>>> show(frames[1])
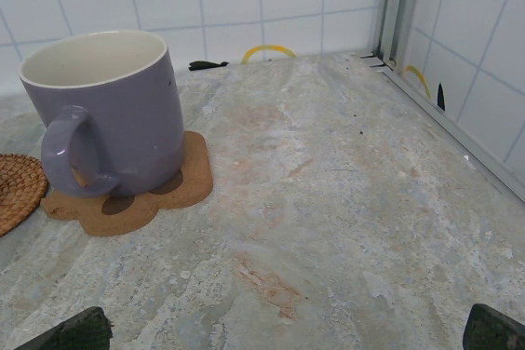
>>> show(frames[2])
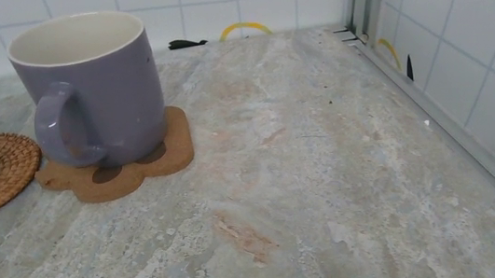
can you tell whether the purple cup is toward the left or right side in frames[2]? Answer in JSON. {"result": "left"}
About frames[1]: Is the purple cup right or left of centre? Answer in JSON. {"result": "left"}
